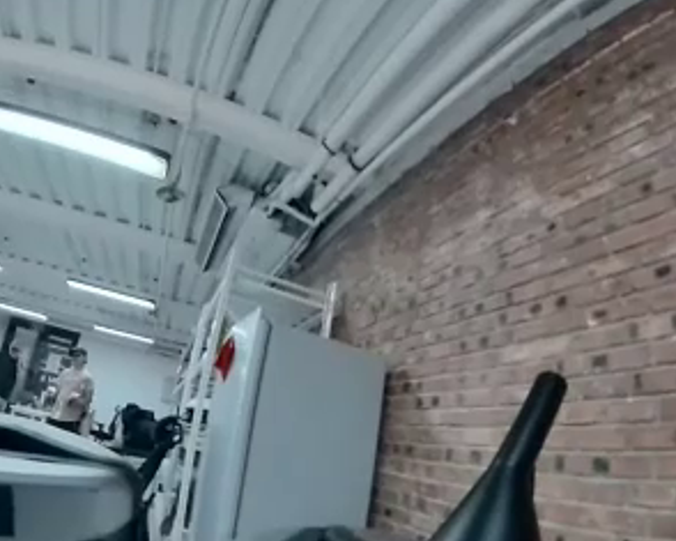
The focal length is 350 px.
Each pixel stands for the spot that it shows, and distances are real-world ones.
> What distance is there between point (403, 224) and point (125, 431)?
They're about 21.2 feet apart.
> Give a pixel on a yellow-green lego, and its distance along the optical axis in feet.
I can't answer that: there isn't a yellow-green lego in the photo.
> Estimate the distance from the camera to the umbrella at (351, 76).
I can't tell, because I don't see any umbrella.
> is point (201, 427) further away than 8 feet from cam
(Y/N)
N
